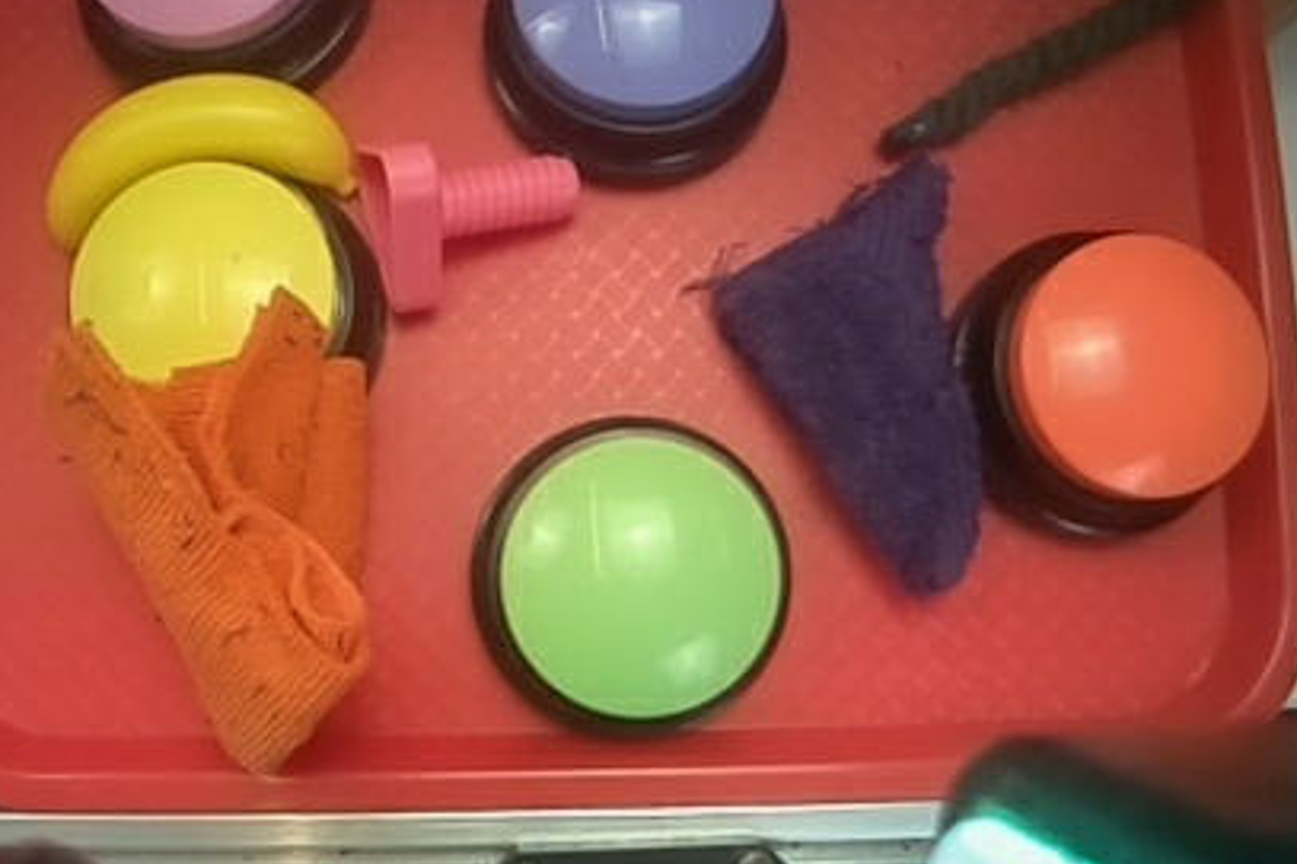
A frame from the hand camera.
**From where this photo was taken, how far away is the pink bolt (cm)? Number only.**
28.7

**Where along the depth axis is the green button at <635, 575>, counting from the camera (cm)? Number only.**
26.7

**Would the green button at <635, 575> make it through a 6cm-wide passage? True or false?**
false

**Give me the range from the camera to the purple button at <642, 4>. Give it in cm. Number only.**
27.8

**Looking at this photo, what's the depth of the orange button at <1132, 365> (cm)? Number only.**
26.9

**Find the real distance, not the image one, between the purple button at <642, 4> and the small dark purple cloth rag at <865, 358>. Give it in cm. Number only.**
11.2

